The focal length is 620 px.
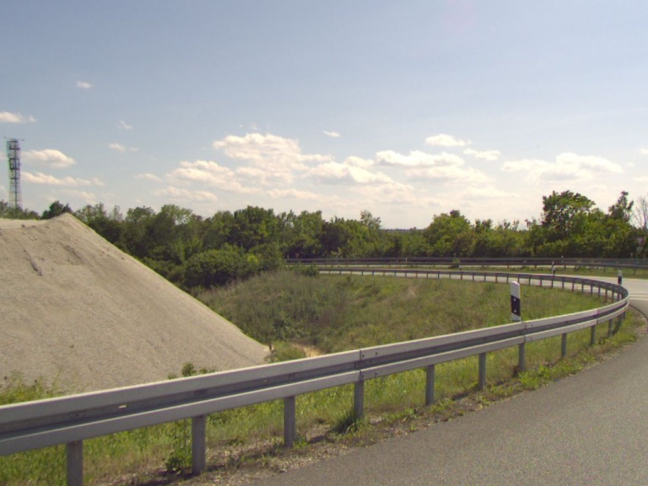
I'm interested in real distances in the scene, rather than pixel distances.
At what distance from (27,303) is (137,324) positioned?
18.3 ft

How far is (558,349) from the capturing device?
460 inches

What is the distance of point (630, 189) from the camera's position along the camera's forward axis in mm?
74842

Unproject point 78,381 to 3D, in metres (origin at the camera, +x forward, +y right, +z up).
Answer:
(26.74, -10.70, -5.81)

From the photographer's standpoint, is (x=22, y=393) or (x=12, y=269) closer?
(x=22, y=393)

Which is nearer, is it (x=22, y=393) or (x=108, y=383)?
(x=22, y=393)

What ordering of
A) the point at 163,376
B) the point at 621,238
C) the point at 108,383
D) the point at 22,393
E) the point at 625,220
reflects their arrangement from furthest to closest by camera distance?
the point at 625,220 → the point at 621,238 → the point at 163,376 → the point at 108,383 → the point at 22,393

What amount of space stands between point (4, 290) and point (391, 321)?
2607 centimetres

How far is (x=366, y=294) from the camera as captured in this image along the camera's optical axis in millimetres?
58683

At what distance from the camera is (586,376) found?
8917 millimetres

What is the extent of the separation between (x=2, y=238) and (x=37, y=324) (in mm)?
6902

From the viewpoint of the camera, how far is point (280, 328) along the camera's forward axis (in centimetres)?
4964

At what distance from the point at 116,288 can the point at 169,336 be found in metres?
4.26

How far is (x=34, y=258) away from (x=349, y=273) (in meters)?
44.3

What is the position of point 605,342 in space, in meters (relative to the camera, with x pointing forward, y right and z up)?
(13.03, 5.83, -2.00)

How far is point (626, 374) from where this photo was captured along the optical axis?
29.6 feet

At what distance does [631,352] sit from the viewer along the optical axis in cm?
1145

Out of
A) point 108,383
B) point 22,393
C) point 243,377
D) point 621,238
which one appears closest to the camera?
point 22,393

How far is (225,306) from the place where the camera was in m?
56.0

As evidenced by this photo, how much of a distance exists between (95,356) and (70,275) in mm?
6219

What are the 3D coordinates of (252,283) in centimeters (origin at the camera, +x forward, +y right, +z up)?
(6070, -711, -382)

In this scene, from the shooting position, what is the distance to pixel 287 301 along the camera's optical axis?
53877 millimetres

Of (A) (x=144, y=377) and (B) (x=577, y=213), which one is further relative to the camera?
(B) (x=577, y=213)
